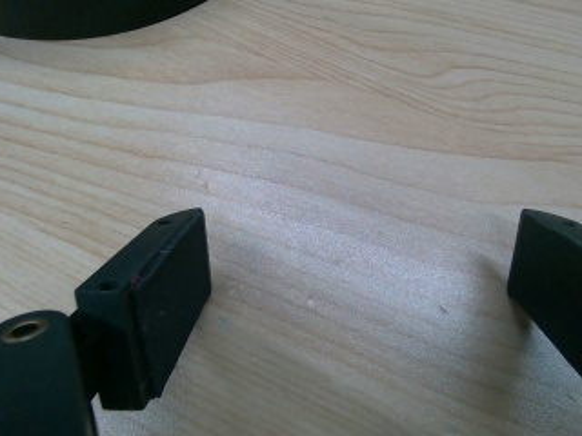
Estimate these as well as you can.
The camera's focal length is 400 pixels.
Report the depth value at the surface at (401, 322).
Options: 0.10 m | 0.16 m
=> 0.10 m
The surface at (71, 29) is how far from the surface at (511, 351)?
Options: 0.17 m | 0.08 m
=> 0.17 m
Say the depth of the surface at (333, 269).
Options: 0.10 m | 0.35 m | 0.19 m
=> 0.10 m
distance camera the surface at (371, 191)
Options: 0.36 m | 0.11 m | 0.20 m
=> 0.11 m
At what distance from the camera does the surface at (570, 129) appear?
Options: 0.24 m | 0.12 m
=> 0.12 m
